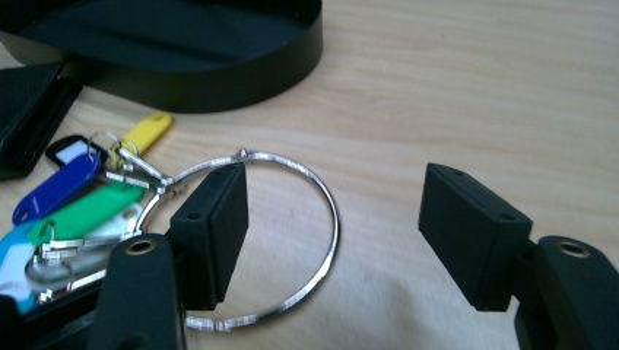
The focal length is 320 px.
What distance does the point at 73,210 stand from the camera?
13.7 centimetres

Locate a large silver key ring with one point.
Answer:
(279, 235)

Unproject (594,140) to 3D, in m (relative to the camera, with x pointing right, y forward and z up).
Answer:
(0.148, 0.163, 0.018)

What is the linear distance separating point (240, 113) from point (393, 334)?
144 mm

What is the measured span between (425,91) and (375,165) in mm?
72

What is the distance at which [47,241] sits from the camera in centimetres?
11.8

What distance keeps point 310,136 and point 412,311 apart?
0.333 feet

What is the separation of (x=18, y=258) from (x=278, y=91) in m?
0.149

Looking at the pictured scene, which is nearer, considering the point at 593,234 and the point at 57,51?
the point at 593,234

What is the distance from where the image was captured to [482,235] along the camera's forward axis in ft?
0.235

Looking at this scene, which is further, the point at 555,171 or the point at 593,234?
the point at 555,171

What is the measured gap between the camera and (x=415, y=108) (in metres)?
0.188

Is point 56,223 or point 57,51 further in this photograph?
point 57,51

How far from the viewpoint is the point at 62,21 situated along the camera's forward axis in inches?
11.77

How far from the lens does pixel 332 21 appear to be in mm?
268

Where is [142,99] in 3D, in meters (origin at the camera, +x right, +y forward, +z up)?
(-0.106, 0.200, 0.048)

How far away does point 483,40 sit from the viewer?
0.235 meters

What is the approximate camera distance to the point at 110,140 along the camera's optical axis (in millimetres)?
184
